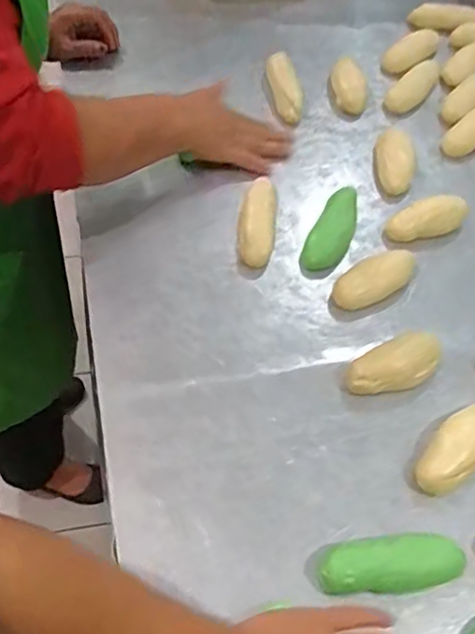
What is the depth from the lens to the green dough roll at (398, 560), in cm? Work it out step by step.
Edge pixels: (313, 576), (466, 556)
Physical span across the line of sight ≈ 12.8 cm
Span in pixels = √((466 − 313)² + (576 − 556)²) = 154 px
Focal length ≈ 610 px
Depth = focal length × physical span ÷ span in pixels = 610 × 12.8 ÷ 154 = 50.7 cm
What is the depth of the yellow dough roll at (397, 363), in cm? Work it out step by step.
Edge pixels: (344, 390), (440, 346)
Physical span across the line of sight ≈ 10.4 cm
Span in pixels = √((440 − 344)² + (390 − 346)²) = 106 px
Depth = focal length × physical span ÷ span in pixels = 610 × 10.4 ÷ 106 = 59.8 cm
